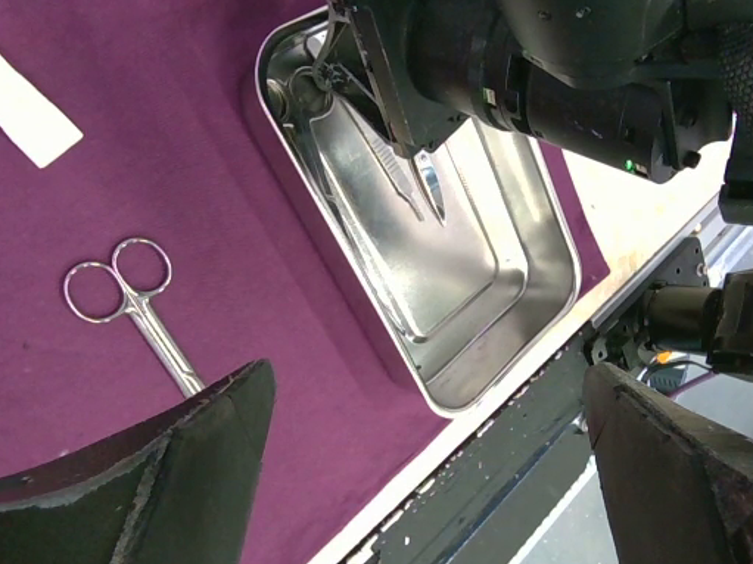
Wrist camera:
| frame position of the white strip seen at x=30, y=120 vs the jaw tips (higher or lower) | higher |
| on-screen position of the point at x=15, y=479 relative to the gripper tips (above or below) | below |
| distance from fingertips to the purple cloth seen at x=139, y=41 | 22.8 cm |
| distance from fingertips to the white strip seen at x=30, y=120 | 21.8 cm |
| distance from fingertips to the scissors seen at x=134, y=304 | 19.1 cm |
